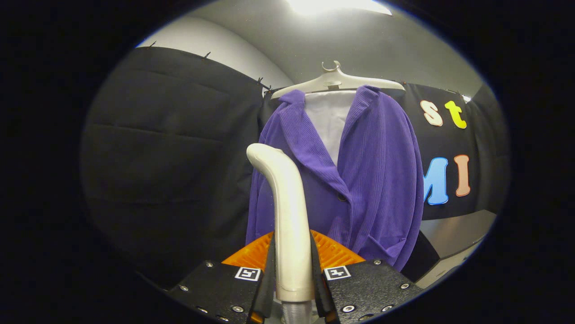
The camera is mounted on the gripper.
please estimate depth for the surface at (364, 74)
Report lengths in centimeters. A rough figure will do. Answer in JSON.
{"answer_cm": 203}
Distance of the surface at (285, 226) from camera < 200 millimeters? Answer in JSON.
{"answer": true}
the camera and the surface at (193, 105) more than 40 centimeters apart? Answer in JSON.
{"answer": true}
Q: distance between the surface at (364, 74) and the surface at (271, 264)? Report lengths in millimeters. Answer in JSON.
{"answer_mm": 3208}
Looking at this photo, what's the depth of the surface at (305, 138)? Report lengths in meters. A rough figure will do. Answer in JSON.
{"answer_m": 0.27}
